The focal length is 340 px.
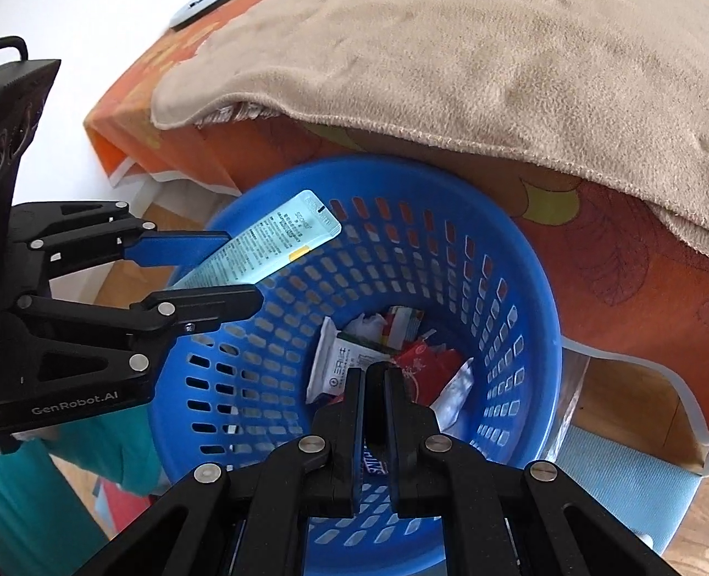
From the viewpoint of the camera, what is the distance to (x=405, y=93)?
137 mm

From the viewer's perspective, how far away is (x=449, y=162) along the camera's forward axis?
6.41 inches

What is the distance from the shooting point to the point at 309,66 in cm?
17.1

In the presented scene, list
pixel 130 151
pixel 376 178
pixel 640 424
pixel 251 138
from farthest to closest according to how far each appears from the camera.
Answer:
pixel 130 151 > pixel 640 424 > pixel 251 138 > pixel 376 178

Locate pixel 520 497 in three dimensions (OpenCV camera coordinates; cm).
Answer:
(3.7, 4.8, 6.0)

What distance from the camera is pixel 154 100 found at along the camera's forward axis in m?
0.250

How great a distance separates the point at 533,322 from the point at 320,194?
159 mm

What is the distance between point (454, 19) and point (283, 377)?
13.50 inches

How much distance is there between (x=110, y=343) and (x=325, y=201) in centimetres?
17.3

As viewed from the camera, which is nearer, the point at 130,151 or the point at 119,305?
the point at 130,151

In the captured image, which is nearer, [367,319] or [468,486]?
[468,486]

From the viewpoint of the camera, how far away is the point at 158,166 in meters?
0.488

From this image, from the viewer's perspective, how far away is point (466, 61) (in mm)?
135

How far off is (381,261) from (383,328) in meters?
0.110

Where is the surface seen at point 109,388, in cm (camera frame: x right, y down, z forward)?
(-7.4, 3.0, 7.8)

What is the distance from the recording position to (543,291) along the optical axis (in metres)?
0.134

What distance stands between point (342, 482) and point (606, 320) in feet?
0.669

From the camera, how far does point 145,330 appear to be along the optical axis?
0.330 ft

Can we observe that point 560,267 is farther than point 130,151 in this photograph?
No

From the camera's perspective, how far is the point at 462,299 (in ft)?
0.905

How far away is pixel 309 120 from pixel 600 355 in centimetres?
28.1

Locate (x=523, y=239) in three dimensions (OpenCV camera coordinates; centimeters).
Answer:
(8.0, -2.3, 14.5)

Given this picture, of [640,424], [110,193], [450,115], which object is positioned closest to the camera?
[450,115]
